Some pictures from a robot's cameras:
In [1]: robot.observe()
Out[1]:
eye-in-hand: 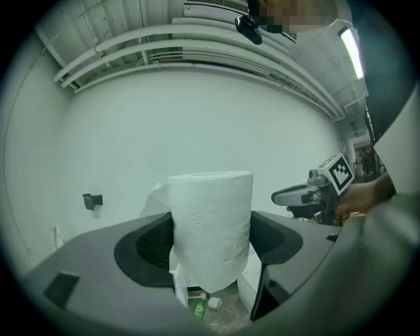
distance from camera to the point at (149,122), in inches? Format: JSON {"estimate_in": 31.2}
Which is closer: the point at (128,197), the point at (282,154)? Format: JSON {"estimate": "point at (128,197)"}
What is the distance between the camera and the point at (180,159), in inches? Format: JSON {"estimate_in": 31.5}
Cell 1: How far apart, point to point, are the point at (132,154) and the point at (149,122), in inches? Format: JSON {"estimate_in": 13.1}
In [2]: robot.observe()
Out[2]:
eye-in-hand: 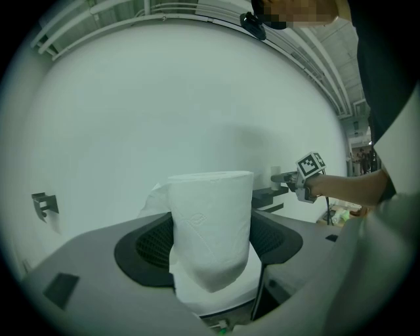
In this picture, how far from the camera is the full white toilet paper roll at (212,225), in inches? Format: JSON {"estimate_in": 2.5}
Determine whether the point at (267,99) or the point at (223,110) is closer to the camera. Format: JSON {"estimate": "point at (223,110)"}
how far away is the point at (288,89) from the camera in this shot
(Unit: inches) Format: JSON {"estimate_in": 22.3}
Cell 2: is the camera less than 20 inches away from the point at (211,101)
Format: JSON {"estimate": true}
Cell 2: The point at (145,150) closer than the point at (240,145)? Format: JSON {"estimate": true}
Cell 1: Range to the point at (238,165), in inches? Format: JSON {"estimate_in": 34.6}
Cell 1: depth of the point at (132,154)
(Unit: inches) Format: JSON {"estimate_in": 28.9}
